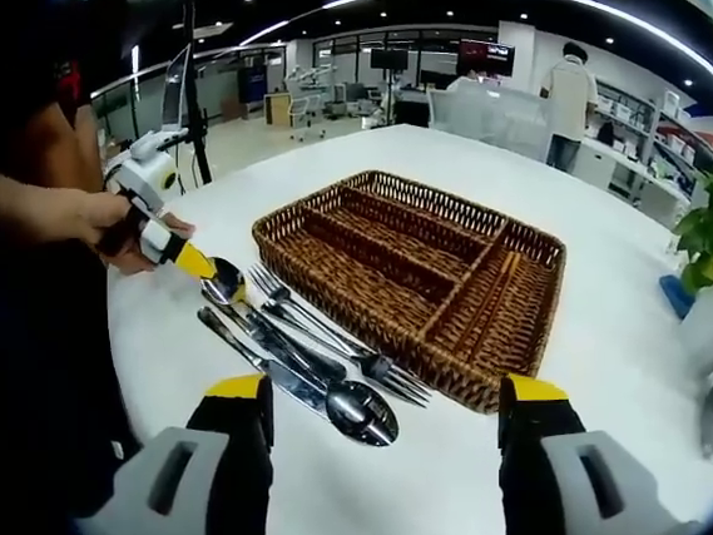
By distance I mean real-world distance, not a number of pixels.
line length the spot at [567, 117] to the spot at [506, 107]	1168mm.
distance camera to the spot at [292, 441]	178mm.
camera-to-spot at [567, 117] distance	1233mm.
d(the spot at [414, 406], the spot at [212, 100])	6635mm.
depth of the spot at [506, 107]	756mm.
